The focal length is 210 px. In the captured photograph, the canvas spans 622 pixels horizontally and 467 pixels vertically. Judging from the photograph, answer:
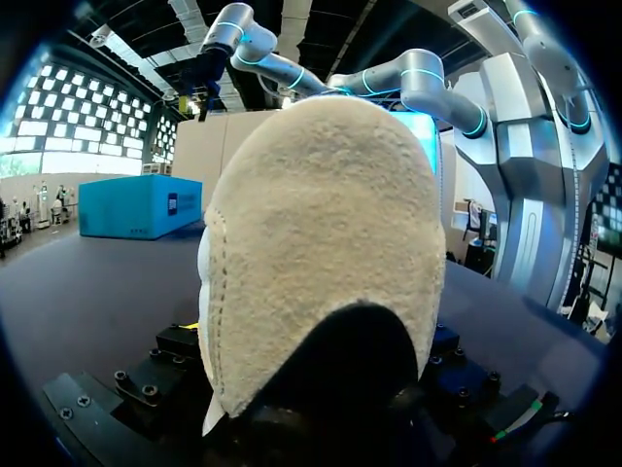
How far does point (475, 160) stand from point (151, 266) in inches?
32.98

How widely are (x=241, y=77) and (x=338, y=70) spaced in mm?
2438

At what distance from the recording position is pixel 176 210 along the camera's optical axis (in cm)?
46.0

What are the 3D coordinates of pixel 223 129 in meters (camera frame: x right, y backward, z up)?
(-1.069, -2.134, 1.335)

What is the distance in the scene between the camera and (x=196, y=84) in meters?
0.325

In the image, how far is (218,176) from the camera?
2238mm

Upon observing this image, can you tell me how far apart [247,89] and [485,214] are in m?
5.903

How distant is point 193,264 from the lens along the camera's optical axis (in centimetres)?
26.3

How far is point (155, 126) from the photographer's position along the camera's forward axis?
4020mm

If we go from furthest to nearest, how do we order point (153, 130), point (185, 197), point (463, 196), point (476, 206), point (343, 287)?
point (153, 130)
point (463, 196)
point (476, 206)
point (185, 197)
point (343, 287)

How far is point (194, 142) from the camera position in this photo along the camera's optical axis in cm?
217.2

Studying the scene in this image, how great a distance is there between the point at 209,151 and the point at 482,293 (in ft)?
8.977

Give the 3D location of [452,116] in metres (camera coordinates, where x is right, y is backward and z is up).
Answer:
(0.386, -0.382, 0.329)

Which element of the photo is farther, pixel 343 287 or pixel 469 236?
pixel 469 236

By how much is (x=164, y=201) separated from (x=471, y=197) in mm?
3269

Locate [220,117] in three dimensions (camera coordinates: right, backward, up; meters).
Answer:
(-1.133, -2.107, 1.529)

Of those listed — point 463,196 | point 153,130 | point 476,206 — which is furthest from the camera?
point 153,130

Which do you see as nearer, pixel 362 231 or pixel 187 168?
pixel 362 231

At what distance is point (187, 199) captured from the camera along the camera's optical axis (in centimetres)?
53.1

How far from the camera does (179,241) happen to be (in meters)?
0.366

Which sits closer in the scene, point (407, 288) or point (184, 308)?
point (407, 288)

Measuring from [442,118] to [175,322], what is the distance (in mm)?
674

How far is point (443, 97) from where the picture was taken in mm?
341
